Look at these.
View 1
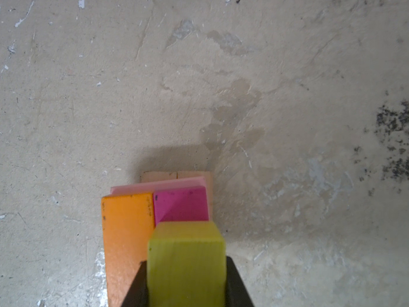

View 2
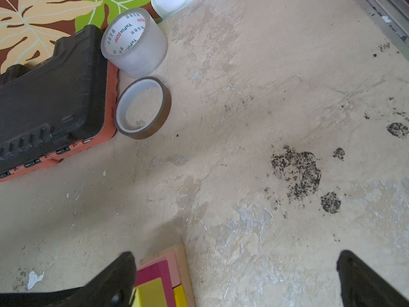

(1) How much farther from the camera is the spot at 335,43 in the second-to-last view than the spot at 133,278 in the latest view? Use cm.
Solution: 7.0 centimeters.
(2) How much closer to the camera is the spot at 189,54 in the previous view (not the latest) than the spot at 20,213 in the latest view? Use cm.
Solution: 22.7 centimeters.
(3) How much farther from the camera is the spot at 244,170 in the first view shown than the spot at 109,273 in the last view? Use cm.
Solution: 6.8 centimeters.
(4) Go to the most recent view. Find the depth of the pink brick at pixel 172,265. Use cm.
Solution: 21.6 centimeters.
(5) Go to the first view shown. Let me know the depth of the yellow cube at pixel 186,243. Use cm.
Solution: 7.4 centimeters.
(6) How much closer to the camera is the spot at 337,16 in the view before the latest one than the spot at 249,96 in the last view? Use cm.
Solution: 8.5 centimeters.
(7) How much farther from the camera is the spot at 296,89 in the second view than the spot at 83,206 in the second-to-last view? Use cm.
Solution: 9.2 centimeters.
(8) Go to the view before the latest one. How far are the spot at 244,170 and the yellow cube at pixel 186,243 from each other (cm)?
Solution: 9.2 centimeters.
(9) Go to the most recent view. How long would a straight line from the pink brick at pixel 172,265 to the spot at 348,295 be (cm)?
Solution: 17.4 centimeters.
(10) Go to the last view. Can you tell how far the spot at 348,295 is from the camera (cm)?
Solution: 7.6 centimeters.
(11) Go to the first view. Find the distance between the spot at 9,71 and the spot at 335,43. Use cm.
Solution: 26.2 centimeters.
